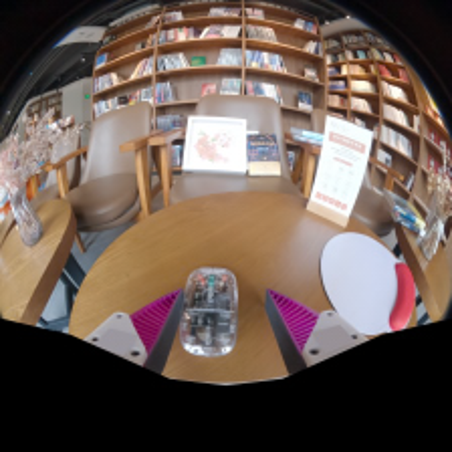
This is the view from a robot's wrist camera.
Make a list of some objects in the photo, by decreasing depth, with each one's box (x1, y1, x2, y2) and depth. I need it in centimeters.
- dark blue book: [299, 91, 313, 111], 141.9 cm
- white framed picture: [182, 115, 248, 174], 78.6 cm
- brown leather chair: [170, 95, 301, 204], 78.2 cm
- dark blue book: [246, 133, 280, 176], 77.8 cm
- brown leather chair: [52, 103, 151, 232], 61.6 cm
- white sign board: [307, 115, 373, 226], 27.9 cm

